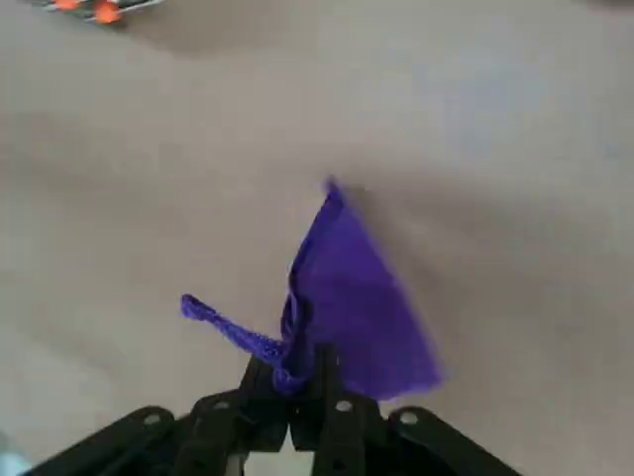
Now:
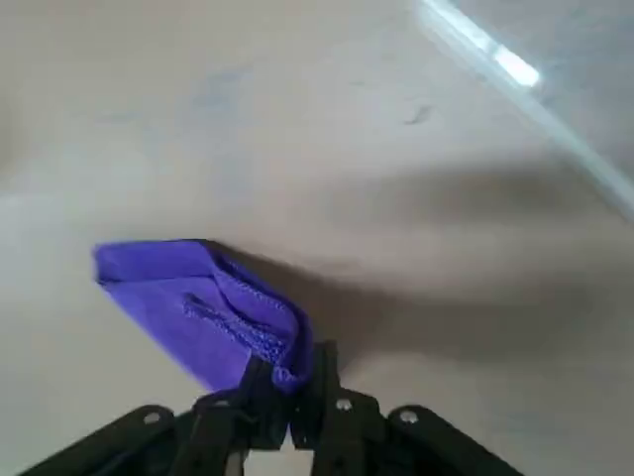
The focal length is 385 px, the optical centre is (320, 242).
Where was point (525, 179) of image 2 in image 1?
out of view
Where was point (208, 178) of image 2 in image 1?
[449, 132]
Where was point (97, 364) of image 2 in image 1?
[272, 221]
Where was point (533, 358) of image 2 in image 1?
[589, 298]
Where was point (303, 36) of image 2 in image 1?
[564, 80]
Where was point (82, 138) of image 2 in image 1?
[359, 62]
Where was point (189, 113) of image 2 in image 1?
[460, 87]
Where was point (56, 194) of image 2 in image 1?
[309, 90]
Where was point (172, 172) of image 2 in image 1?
[424, 117]
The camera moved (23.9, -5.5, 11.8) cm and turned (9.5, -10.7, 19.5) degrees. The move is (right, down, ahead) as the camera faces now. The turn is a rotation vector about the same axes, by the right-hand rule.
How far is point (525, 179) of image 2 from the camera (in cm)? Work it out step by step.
In image 1: out of view, so can't triangulate
Depth by eye: about 18.7 cm
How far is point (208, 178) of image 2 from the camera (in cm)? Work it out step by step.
In image 1: (449, 132)
Lens distortion: small
Corrected for the turn = (449, 132) rotated by (-9.5, 10.7, -19.5) degrees = (490, 142)
Parallax in x = 490 - 208 = 282 px
Pixels from centre = 490 - 320 = 170 px
Depth = (focal length * move right - pixels from centre * move ahead) / parallax = (385 * 23.9 - 170 * 11.8) / 282 = (9201.5 - 2006) / 282 = 7195.5 / 282 = 25.5 cm
